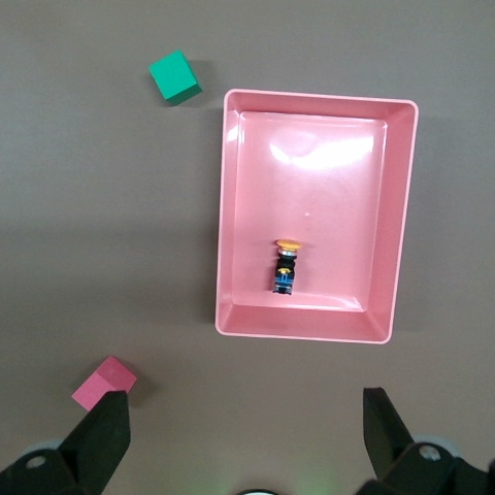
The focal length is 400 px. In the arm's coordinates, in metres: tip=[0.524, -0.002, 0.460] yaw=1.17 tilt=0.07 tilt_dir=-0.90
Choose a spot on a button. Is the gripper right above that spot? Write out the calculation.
Button: pixel (288, 266)
Spot straight below the gripper: (272, 235)
Error right in the image: about 0.025 m
Error up in the image: about -0.041 m
Image right, in the arm's axes = (cos(yaw), sin(yaw)) = (cos(1.17), sin(1.17)) = (0.390, 0.921)
Image up, in the arm's axes = (-sin(yaw), cos(yaw)) = (-0.921, 0.390)
Move = error right * image right + error up * image up = 0.025 * (0.390, 0.921) + (-0.041) * (-0.921, 0.390) = (0.048, 0.007) m
Goal = tip + move = (0.524, -0.002) + (0.048, 0.007) = (0.572, 0.005) m
Distance to move = sqrt(0.048^2 + 0.007^2) = 0.049 m
Lined up (within 0.02 m)? 0.049 >= 0.02, so no
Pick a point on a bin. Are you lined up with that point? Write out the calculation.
Bin: pixel (322, 97)
Spot straight below the gripper: (272, 235)
Error right in the image: about 0.065 m
Error up in the image: about 0.186 m
Image right, in the arm's axes = (cos(yaw), sin(yaw)) = (cos(1.17), sin(1.17)) = (0.390, 0.921)
Image up, in the arm's axes = (-sin(yaw), cos(yaw)) = (-0.921, 0.390)
Move = error right * image right + error up * image up = 0.065 * (0.390, 0.921) + 0.186 * (-0.921, 0.390) = (-0.146, 0.132) m
Goal = tip + move = (0.524, -0.002) + (-0.146, 0.132) = (0.378, 0.130) m
Distance to move = sqrt((-0.146)^2 + 0.132^2) = 0.197 m
Lined up (within 0.02 m)? 0.197 >= 0.02, so no
